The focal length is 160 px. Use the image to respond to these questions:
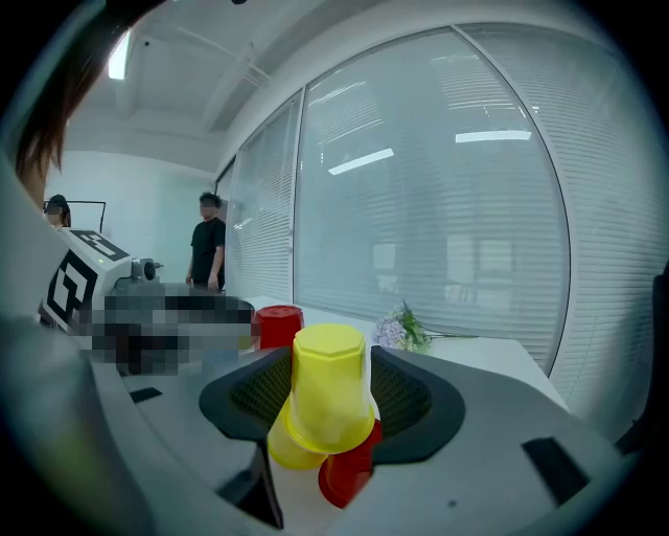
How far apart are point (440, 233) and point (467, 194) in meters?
0.150

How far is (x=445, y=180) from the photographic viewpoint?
0.393 m

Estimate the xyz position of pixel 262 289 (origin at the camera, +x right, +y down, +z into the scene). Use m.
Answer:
(-0.455, 0.140, 0.976)

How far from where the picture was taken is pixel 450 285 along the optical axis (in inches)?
15.86

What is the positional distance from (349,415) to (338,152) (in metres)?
0.827

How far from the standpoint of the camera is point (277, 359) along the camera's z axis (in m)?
0.077

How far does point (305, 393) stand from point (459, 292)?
49.0cm

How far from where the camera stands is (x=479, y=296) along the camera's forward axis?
1.152 feet

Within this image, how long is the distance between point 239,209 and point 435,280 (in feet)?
4.947

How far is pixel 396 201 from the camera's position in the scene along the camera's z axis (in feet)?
1.613

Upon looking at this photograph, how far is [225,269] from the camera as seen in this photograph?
4.733 ft

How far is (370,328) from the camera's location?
48.1 cm

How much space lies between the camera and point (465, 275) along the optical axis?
0.376 meters

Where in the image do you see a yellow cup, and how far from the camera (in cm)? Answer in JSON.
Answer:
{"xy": [328, 387], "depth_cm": 8.1}

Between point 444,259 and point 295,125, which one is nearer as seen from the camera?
point 444,259

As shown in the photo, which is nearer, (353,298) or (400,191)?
(400,191)

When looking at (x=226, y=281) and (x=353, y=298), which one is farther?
(x=226, y=281)

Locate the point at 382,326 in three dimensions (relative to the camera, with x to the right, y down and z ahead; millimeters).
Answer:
(125, 148, 380)
